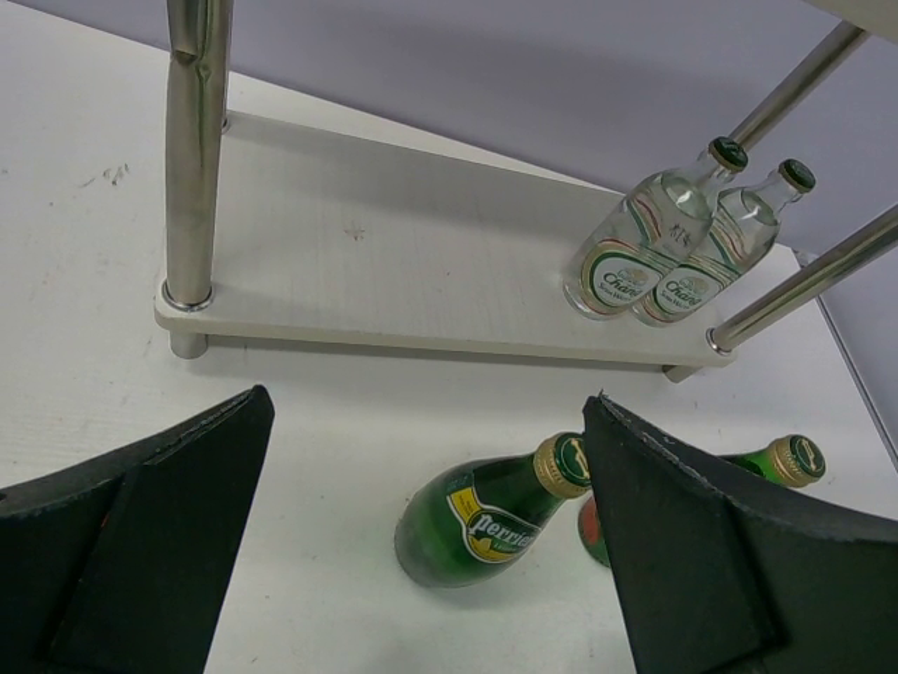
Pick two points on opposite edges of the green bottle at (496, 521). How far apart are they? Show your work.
Real size ≈ 5.7 cm
Edges: (477, 461), (510, 564)
Size in pixels = √((510 − 477)² + (564 − 461)²) = 108 px
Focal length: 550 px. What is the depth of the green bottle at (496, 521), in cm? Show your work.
Distance = focal length × real size ÷ size in pixels = 550 × 5.7 ÷ 108 = 29.0 cm
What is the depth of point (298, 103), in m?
0.565
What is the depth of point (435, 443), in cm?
43.0
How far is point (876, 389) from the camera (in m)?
0.746
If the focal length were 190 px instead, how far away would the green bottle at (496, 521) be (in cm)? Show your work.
Distance = focal length × real size ÷ size in pixels = 190 × 5.7 ÷ 108 = 10.0 cm
